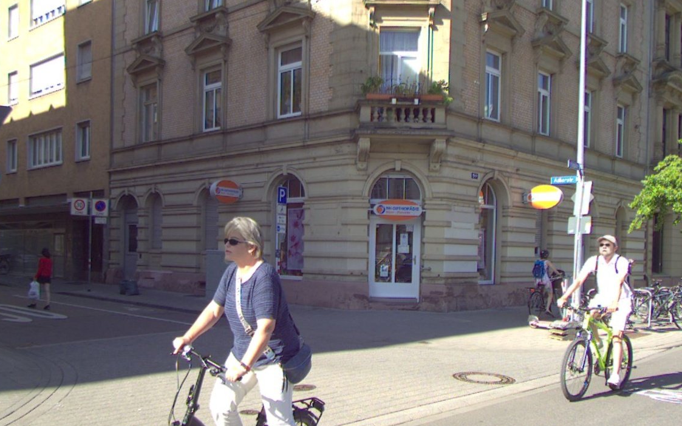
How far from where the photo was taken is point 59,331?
37.1ft

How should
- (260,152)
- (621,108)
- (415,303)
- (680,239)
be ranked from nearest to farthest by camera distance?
(415,303) < (260,152) < (621,108) < (680,239)

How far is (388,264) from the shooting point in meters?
19.6

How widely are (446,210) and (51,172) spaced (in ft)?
61.5

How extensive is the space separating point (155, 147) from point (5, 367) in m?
15.0

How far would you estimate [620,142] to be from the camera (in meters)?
24.4

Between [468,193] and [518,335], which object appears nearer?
[518,335]

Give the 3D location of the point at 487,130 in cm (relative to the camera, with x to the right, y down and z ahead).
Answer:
(415, -225, 1781)

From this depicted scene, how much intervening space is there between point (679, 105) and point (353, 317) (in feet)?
68.3

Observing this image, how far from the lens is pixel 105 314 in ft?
46.5

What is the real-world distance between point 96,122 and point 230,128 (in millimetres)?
8192

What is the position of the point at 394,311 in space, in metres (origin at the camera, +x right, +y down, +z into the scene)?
(1.35, 2.43, 15.46)

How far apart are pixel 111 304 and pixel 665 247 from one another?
22965mm

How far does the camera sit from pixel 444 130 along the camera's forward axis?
15.6m

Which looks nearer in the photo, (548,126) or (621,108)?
(548,126)

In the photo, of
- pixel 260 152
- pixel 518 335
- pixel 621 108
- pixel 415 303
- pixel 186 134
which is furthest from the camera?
pixel 621 108

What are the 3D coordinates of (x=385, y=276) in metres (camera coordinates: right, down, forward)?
(1.21, 1.69, 16.64)

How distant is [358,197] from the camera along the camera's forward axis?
643 inches

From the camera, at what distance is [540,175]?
19.7 meters

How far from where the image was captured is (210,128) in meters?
20.3

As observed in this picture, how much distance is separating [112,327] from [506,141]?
12.3 m

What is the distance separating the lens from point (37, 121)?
89.6 ft

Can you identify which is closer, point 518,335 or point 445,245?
point 518,335
